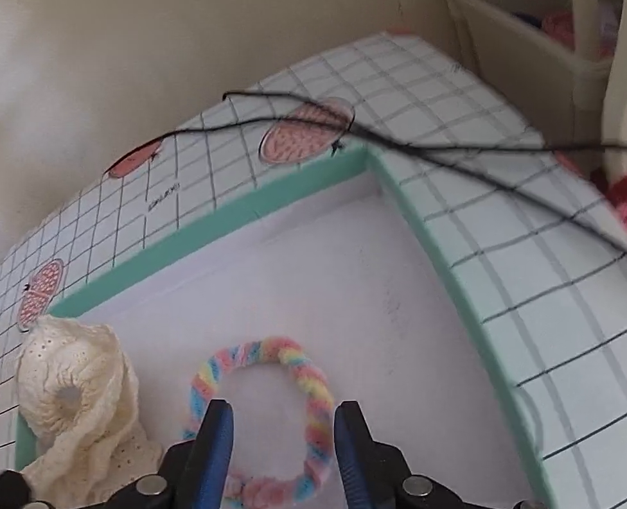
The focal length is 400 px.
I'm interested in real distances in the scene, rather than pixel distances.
### What's the length of the vector from the spot at pixel (297, 318) to the spot at pixel (181, 416)?
About 0.070 m.

### Tell me which of the spot at pixel (402, 260) and the spot at pixel (135, 94) is more distant from the lens.
The spot at pixel (135, 94) is the farther one.

### quick q: the spot at pixel (563, 504) farther from cam than the spot at pixel (454, 163)? (Y/N)
N

### Which is further into the scene, the spot at pixel (439, 411) or the spot at pixel (297, 318)?
The spot at pixel (297, 318), I'd say.

